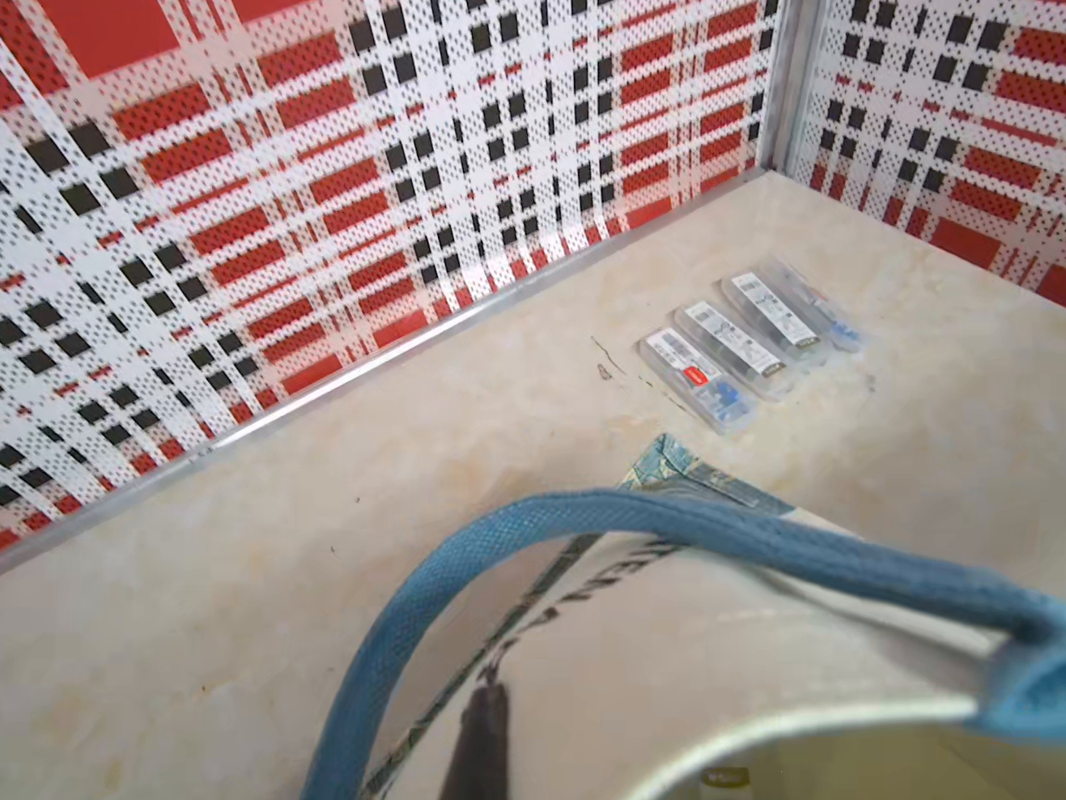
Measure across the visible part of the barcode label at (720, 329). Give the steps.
Actual size ~ 10.7 cm
Edge pixels: (691, 306), (775, 372)
Apparent size = sqrt((775 - 691)**2 + (372 - 306)**2) = 107 px
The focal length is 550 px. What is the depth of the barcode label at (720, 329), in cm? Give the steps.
Depth = focal length * actual size / apparent size = 550 * 10.7 / 107 = 55.0 cm
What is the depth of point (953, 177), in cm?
60.2
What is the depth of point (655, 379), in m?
0.535
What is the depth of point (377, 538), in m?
0.476
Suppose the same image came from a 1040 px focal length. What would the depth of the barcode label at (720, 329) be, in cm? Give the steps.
Depth = focal length * actual size / apparent size = 1040 * 10.7 / 107 = 104.0 cm
